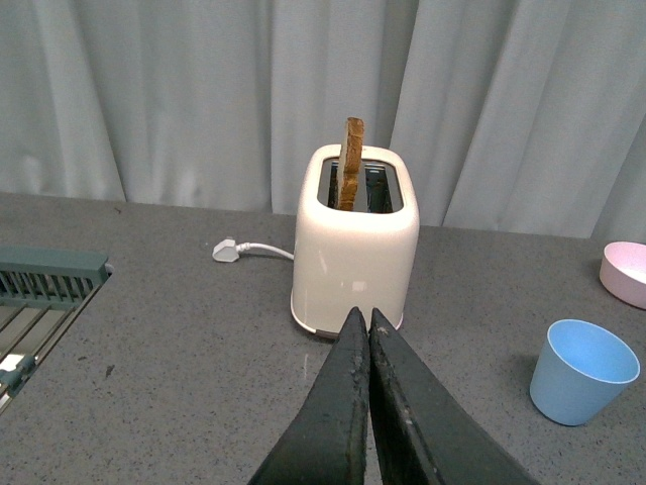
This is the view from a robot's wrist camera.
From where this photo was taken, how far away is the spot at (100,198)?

28.8 inches

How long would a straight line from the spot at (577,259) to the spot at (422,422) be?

28.5 inches

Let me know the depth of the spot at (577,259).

26.0 inches

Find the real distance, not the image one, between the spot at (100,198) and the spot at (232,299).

15.2 inches

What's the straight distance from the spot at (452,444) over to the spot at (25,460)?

16.9 inches

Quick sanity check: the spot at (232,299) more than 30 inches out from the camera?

nope

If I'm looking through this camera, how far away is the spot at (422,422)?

2.5 inches

